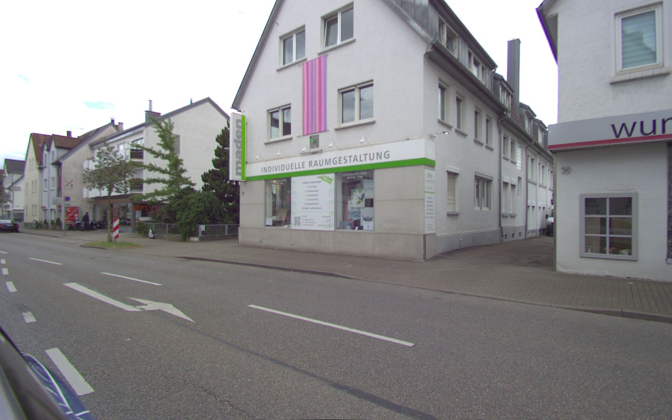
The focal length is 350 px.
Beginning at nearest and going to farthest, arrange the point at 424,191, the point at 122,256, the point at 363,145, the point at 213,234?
the point at 424,191
the point at 363,145
the point at 122,256
the point at 213,234

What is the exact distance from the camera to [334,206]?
13305mm

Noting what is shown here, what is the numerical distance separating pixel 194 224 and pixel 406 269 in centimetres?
1431

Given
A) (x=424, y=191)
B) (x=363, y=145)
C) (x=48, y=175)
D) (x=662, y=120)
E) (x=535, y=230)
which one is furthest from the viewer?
(x=48, y=175)

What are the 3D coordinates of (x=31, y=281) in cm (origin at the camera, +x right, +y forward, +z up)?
(-706, 825, -167)

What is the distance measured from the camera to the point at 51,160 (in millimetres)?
41034

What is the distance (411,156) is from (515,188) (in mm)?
12678

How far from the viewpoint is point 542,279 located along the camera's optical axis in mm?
8016

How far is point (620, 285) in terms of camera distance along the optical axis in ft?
23.2

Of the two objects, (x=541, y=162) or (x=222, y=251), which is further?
(x=541, y=162)

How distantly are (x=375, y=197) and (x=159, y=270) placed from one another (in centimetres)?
722

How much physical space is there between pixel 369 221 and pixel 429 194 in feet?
7.67

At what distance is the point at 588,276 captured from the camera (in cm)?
812

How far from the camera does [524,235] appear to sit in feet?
72.7

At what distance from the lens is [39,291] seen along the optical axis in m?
7.07

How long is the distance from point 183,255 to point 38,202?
139 feet

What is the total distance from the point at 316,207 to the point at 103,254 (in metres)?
9.75

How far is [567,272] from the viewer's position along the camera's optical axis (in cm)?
859

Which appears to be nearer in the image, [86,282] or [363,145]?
[86,282]

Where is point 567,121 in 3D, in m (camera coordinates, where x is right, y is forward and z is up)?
(5.54, 8.16, 1.98)

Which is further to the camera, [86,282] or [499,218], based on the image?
[499,218]

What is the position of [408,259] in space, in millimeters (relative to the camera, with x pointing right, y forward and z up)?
(2529, 11278, -1575)

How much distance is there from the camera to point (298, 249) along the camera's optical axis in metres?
14.4
